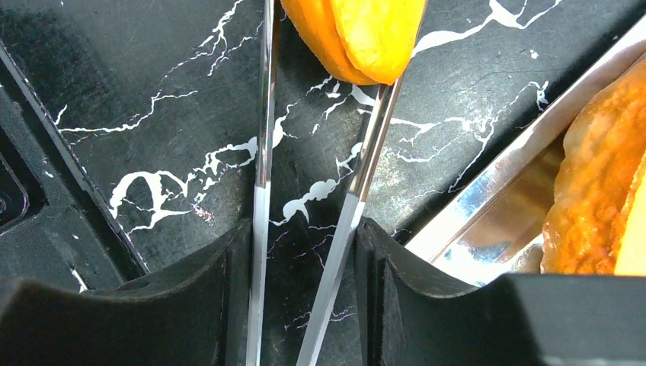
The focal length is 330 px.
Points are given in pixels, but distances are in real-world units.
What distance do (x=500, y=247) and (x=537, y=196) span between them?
0.030 m

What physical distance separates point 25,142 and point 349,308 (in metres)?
0.170

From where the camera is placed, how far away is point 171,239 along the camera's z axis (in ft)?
0.506

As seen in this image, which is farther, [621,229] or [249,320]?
[249,320]

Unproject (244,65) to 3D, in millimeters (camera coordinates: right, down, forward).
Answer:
(-36, -54, 148)

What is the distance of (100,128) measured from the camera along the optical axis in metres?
0.148

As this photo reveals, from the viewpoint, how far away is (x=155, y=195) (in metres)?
0.152

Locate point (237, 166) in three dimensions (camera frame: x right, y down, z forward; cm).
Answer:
(-4.0, -0.9, 15.2)

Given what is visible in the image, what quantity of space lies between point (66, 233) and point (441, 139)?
0.600 ft

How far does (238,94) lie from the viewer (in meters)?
0.149

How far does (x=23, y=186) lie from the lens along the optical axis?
147mm

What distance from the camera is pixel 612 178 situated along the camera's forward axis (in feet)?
0.351

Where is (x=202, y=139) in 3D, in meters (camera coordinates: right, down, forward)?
(-0.055, -0.021, 0.150)

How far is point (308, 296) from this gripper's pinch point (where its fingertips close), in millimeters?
37

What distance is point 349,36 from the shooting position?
10.7 centimetres

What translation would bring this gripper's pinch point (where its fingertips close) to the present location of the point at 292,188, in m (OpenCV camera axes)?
(-0.006, -0.016, 0.005)

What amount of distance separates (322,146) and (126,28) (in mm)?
101

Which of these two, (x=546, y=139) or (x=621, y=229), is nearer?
(x=621, y=229)

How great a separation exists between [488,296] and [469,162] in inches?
5.10

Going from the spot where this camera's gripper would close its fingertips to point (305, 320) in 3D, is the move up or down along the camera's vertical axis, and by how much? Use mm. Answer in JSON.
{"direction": "down", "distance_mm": 48}

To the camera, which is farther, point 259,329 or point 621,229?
point 259,329

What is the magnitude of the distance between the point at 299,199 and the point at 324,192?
1.3 centimetres

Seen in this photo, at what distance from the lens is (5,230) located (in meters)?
0.153

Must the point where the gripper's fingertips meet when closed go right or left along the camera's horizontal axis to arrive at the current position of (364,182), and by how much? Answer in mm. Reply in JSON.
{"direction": "right", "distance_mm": 26}

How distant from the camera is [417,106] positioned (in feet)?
0.501
